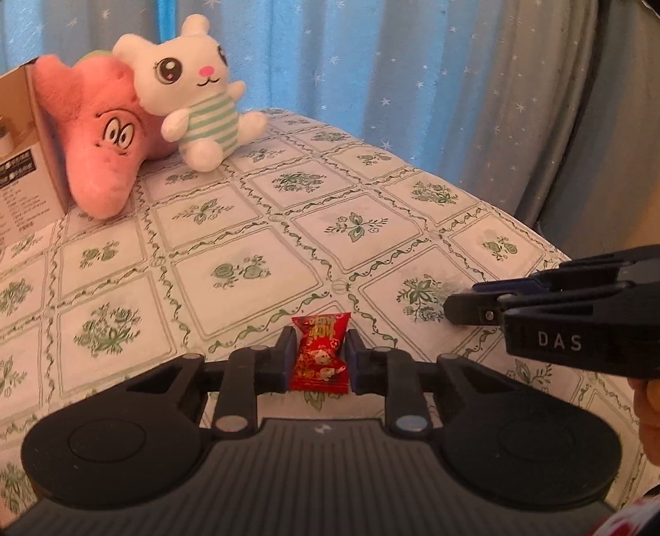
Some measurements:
Can you tell how far the red printed snack packet located at column 319, row 350 is from the camera, in millimeters? Number only.
=> 142
Judging by depth only, is the point at column 183, row 339 nearer to the viewer than the point at column 124, row 61?
=> Yes
Checking: how far is the point at column 156, row 49 from my camera right now, in millimeters? Number only.
=> 222
